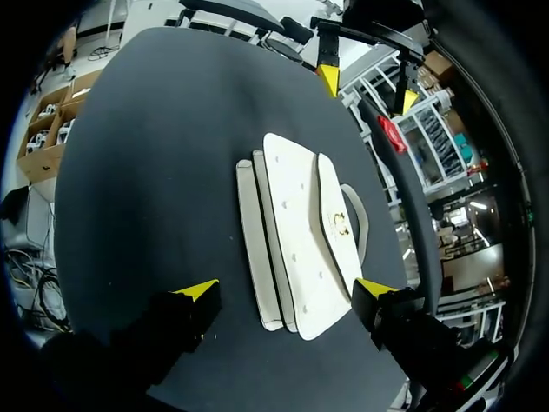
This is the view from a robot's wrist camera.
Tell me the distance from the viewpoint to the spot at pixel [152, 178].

I'd estimate 6.1 inches.

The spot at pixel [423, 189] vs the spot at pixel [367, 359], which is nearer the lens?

The spot at pixel [367, 359] is the nearer one.

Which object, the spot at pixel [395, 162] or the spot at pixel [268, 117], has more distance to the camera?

The spot at pixel [395, 162] sits farther back.

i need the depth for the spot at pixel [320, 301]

Close to 5.8 inches.

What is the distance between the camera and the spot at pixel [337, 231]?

About 7.3 inches from the camera.

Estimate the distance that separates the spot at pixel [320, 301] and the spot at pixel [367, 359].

approx 10.3 inches

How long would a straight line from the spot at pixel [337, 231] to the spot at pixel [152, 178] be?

Close to 7.9 inches.

